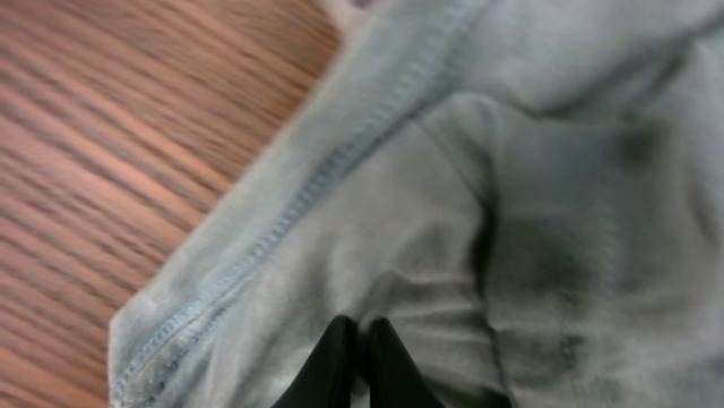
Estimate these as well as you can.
Q1. Exercise: find the lateral displacement from the fingertips to the grey garment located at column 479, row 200.
A1. 1.1 inches right

Q2. Tell me whether the grey garment is above or below the gripper axis in the wrist view, and how far.
A2. 1.4 inches up

